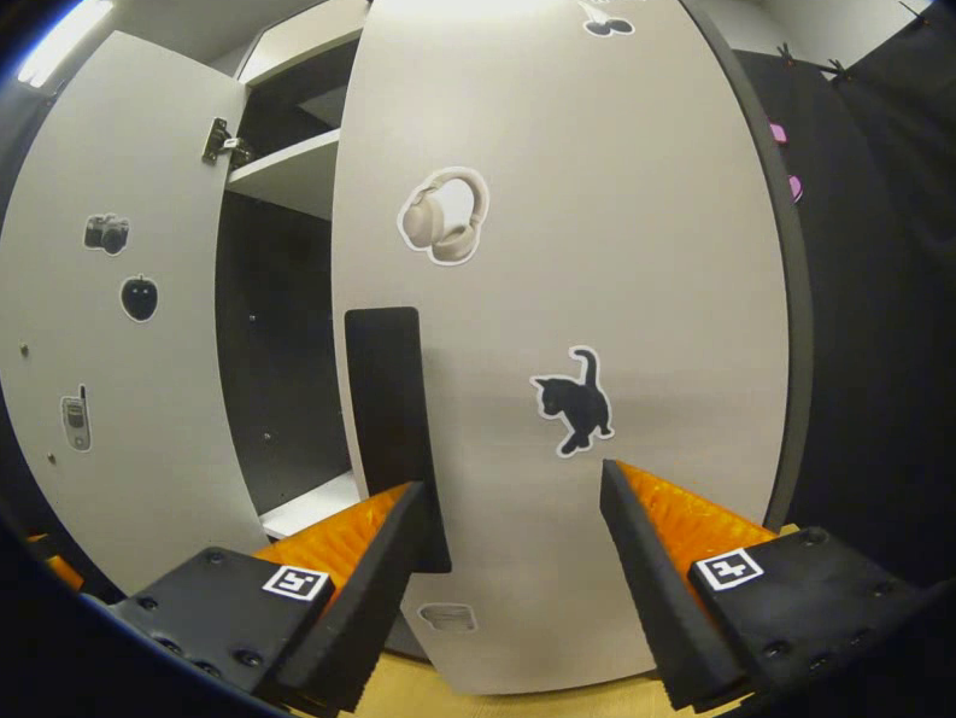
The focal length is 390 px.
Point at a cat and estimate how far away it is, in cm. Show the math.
Pixel: (573, 398)
Edge pixels: (541, 410), (604, 393)
Size in pixels = √((604 - 541)² + (410 - 393)²) = 65 px
Actual size ≈ 3.3 cm
Depth = focal length × actual size / size in pixels = 390 × 3.3 / 65 = 19.8 cm
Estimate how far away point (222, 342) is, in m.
0.329
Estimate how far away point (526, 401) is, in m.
0.187
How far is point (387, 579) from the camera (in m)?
0.084
